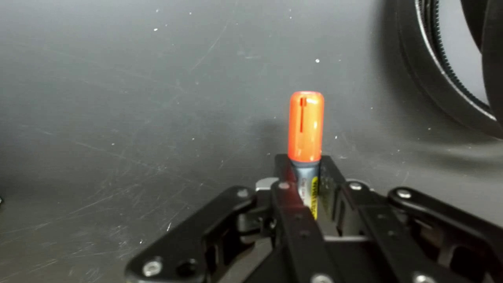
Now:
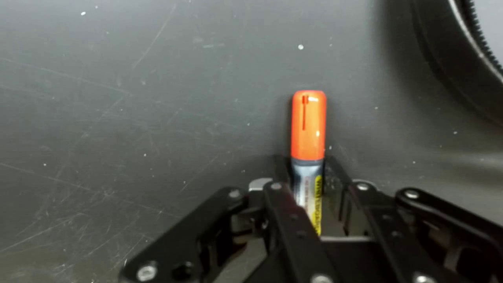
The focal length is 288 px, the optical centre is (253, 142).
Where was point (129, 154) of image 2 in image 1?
[181, 137]
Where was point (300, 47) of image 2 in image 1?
[317, 61]
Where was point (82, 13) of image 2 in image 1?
[155, 29]
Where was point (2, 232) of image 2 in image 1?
[72, 198]
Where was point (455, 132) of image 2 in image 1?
[429, 128]
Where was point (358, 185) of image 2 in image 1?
on the gripper
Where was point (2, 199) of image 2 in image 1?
[75, 171]
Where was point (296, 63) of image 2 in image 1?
[313, 72]
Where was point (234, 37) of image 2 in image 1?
[268, 52]
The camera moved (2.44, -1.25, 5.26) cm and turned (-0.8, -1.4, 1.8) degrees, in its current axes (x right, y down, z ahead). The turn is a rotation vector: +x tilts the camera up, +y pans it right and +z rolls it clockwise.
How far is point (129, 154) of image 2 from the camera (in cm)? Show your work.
Same point in image 1: (181, 137)
Lens distortion: small
Corrected for the turn = (181, 137) rotated by (0.8, 1.4, -1.8) degrees = (188, 135)
Parallax in x = 188 - 129 = 59 px
Pixels from centre = 188 - 253 = -65 px
Depth = (focal length · move right - pixels from centre · move ahead) / parallax = (288 · 2.44 - (-65) · 5.26) / 59 = (702.72 - (-341.9)) / 59 = 1044.62 / 59 = 17.7 cm
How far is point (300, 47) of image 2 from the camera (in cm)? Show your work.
Same point in image 1: (317, 61)
Lens distortion: small
Corrected for the turn = (317, 61) rotated by (0.8, 1.4, -1.8) degrees = (322, 54)
Parallax in x = 322 - 300 = 22 px
Pixels from centre = 322 - 253 = 69 px
Depth = (focal length · move right - pixels from centre · move ahead) / parallax = (288 · 2.44 - 69 · 5.26) / 22 = (702.72 - 362.94) / 22 = 339.78 / 22 = 15.4 cm
